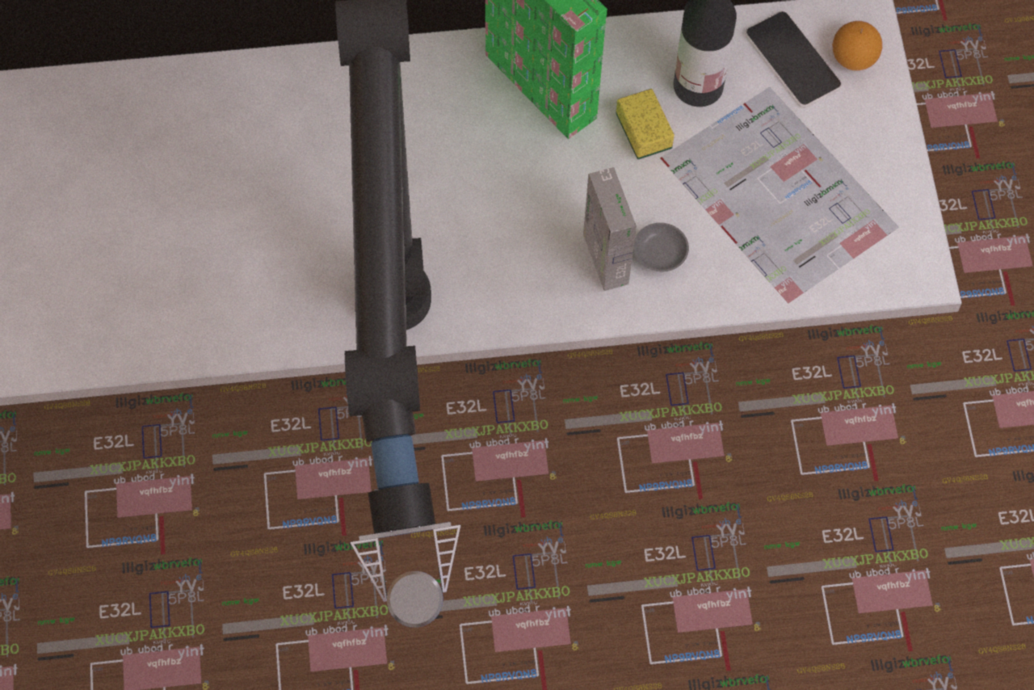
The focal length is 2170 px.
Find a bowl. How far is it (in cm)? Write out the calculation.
Position in the image: (661, 246)
Opposite edges: (634, 246), (688, 246)
Size in pixels = 688 − 634 = 54 px
Real size ≈ 7.8 cm
Depth = focal length × real size ÷ size in pixels = 2170 × 7.8 ÷ 54 = 313.4 cm
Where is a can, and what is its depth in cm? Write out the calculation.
Position in the image: (414, 599)
Opposite edges: (387, 599), (442, 599)
Size in pixels = 442 − 387 = 55 px
Real size ≈ 6.5 cm
Depth = focal length × real size ÷ size in pixels = 2170 × 6.5 ÷ 55 = 256.5 cm
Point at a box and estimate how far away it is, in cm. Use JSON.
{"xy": [609, 229], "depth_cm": 294.5}
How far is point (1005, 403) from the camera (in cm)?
372.0
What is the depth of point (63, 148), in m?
3.191
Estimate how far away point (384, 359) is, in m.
2.617
